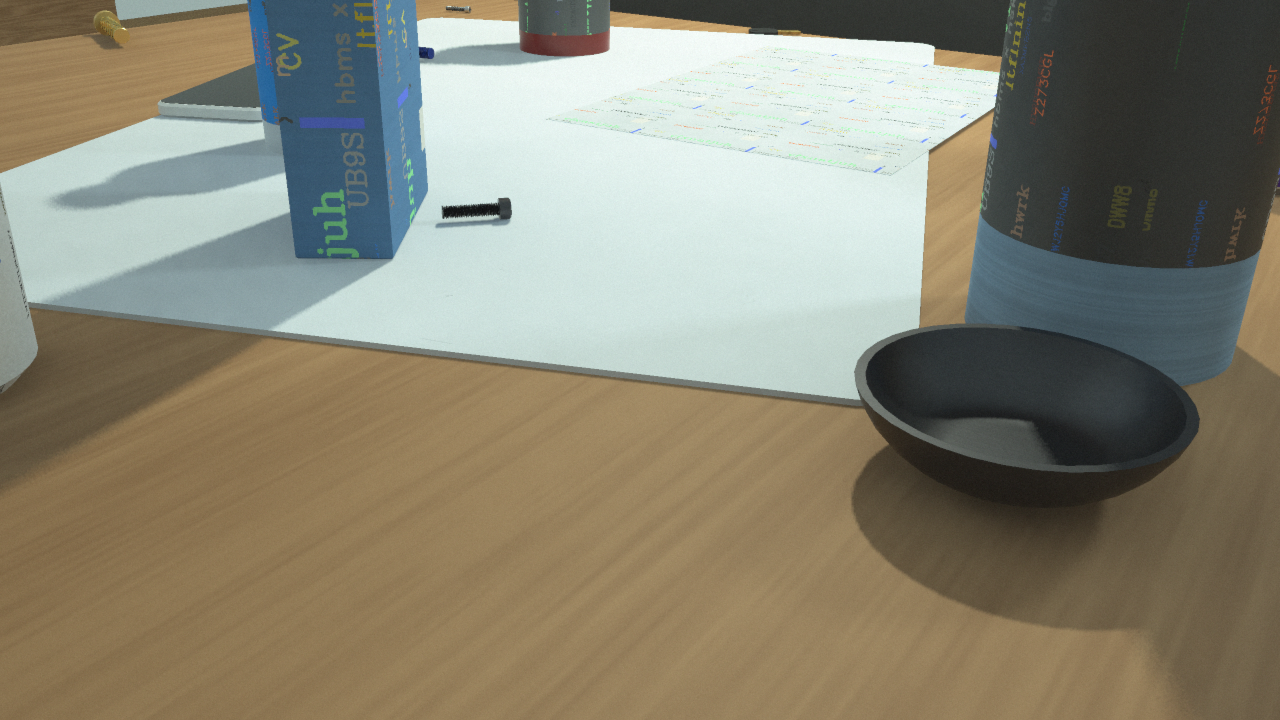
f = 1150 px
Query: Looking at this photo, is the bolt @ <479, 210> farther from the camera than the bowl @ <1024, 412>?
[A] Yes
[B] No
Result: [A]
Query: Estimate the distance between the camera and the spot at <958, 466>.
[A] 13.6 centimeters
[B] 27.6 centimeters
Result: [B]
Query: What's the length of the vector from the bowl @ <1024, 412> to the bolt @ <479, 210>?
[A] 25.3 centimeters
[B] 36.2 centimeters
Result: [A]
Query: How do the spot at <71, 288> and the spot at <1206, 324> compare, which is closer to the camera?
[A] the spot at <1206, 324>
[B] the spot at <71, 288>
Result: [A]
